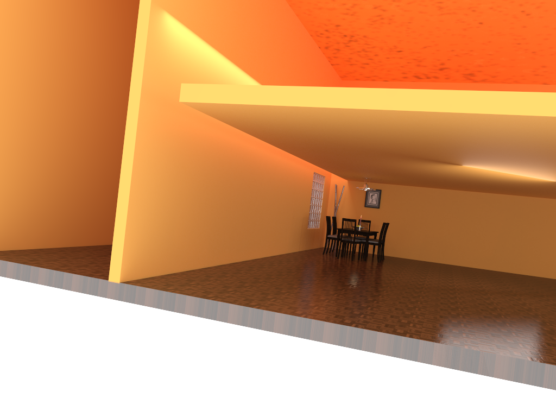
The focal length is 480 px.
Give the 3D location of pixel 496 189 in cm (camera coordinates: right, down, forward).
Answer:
(441, -38, 975)

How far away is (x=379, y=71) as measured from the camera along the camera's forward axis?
10.9 metres

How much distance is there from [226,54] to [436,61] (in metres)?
5.57

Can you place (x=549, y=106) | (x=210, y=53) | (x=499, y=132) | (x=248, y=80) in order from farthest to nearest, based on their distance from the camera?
(x=248, y=80) → (x=210, y=53) → (x=499, y=132) → (x=549, y=106)

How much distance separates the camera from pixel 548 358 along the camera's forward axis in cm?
348

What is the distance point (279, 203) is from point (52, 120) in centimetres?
390

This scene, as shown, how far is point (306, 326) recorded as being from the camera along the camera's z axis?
390cm

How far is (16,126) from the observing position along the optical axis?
561cm

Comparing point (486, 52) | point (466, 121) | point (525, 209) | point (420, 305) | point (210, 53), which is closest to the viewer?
point (466, 121)

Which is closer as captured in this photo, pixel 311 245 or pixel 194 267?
pixel 194 267

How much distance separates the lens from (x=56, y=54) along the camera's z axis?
238 inches

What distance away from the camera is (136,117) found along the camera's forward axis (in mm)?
4502

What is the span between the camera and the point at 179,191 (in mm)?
5327

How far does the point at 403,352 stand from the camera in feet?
11.9

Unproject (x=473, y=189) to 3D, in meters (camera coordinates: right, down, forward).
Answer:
(4.22, -0.40, 10.38)

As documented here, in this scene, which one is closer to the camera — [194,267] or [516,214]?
[194,267]

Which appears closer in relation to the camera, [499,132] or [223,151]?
[499,132]

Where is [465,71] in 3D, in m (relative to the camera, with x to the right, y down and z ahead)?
(4.00, -2.92, 10.27)

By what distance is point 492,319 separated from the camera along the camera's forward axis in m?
4.77

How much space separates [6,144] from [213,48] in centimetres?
262

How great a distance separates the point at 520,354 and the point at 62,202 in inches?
220

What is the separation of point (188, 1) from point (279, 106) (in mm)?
1922

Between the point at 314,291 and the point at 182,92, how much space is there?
248cm
